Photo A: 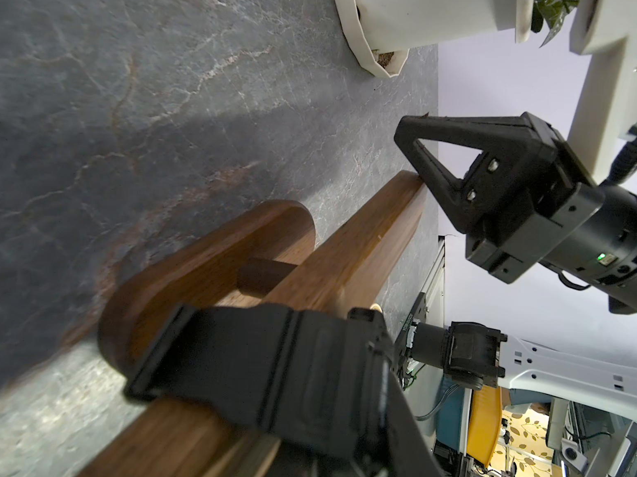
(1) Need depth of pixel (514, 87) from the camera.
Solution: 0.490 meters
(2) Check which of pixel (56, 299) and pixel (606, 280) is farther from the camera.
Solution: pixel (606, 280)
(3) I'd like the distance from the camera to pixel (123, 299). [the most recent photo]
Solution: 0.124 meters
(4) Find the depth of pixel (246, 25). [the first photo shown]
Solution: 0.165 meters
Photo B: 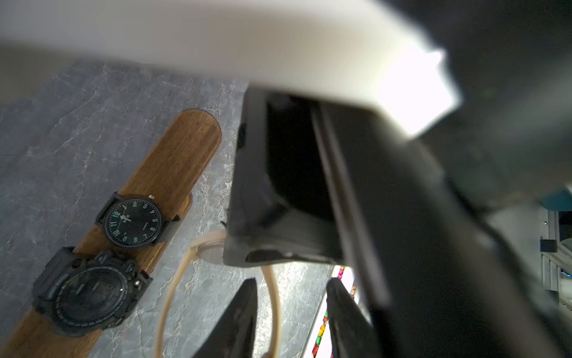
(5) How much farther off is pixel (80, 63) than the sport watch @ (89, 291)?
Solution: 0.117 meters
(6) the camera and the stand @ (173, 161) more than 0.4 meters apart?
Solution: nope
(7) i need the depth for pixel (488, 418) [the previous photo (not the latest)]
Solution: 0.691 meters
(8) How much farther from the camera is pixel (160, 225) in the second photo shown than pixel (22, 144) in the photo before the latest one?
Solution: 0.074 meters
